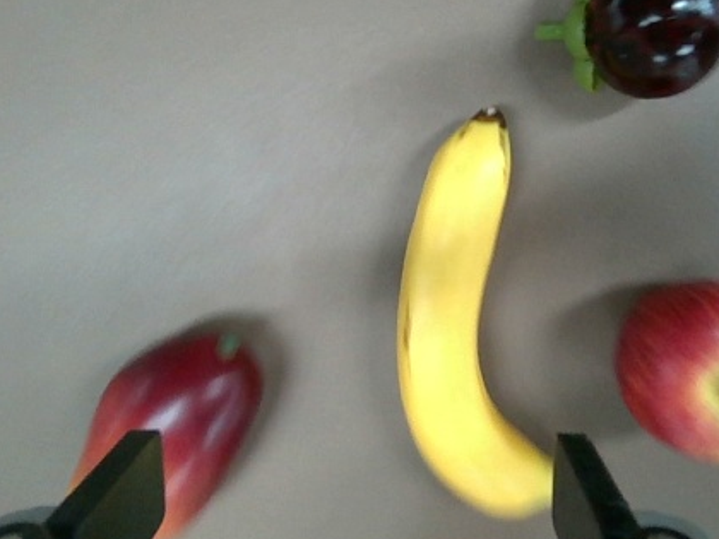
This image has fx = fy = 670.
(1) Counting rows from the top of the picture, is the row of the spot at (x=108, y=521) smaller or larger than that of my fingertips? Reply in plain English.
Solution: The row number is larger for the spot at (x=108, y=521).
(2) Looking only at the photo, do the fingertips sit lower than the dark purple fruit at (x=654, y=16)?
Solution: Yes.
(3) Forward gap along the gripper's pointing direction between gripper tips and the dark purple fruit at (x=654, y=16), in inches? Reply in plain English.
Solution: For the fingertips to be even with the dark purple fruit at (x=654, y=16), the arm must advance 3.8 inches.
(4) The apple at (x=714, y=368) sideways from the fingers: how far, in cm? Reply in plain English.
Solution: The side offset from the fingertips to the apple at (x=714, y=368) works out to 13.2 centimeters right.
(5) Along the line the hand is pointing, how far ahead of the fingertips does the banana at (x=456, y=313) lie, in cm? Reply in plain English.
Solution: The forward offset of the banana at (x=456, y=313) from the gripper's fingertips along the tool axis is 11.9 centimeters.
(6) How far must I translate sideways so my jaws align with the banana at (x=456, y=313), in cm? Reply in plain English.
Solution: The lateral offset of the banana at (x=456, y=313) from the gripper fingertips is 3.4 centimeters right.
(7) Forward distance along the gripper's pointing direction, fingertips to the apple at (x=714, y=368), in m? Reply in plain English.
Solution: The forward distance from the fingertips along the tool axis to the apple at (x=714, y=368) is 0.091 meters.
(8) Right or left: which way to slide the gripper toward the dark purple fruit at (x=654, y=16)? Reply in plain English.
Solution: With respect to the fingers, the dark purple fruit at (x=654, y=16) is located on the right.
